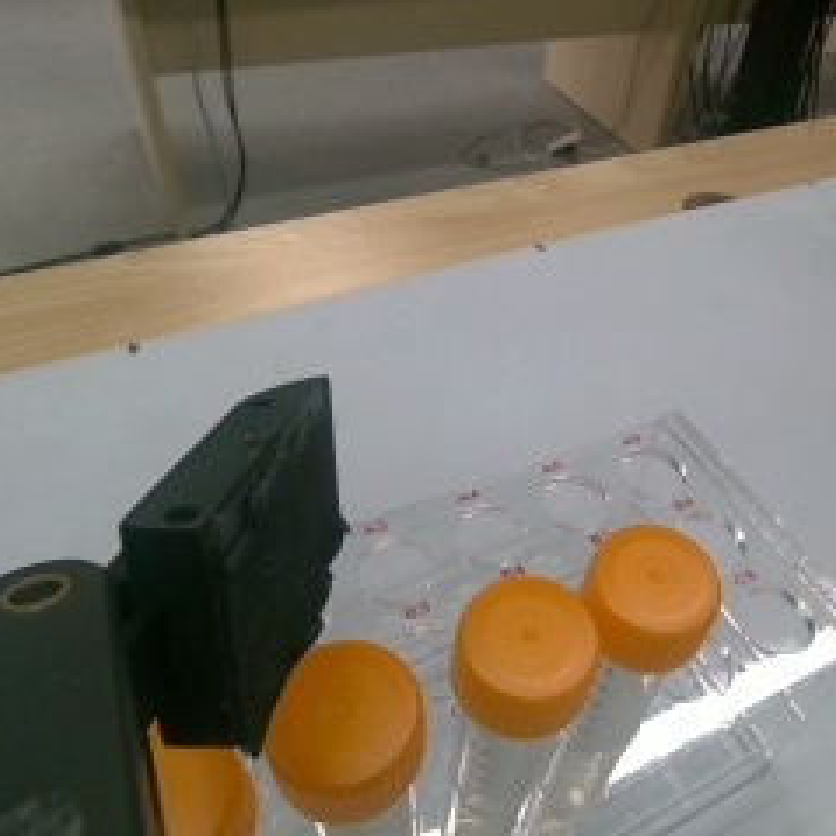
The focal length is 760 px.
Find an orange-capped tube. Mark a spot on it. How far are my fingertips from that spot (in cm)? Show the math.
Where the fingertips would meet: at (580, 429), depth ≈ 11.2 cm
Orange-capped tube: at (522, 666), depth ≈ 10.4 cm
Forward = object depth - fingertip depth = 10.4 - 11.2 = -0.8 cm
Right of the fingertips ≈ -0.9 cm
Down from the fingertips ≈ 3.2 cm
Total distance = √(forward² + right² + down²) = √((-0.8)² + (-0.9)² + 3.2²) = 3.4 cm
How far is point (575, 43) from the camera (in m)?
2.140
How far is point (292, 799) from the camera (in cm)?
9.6
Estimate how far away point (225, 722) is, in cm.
7.0
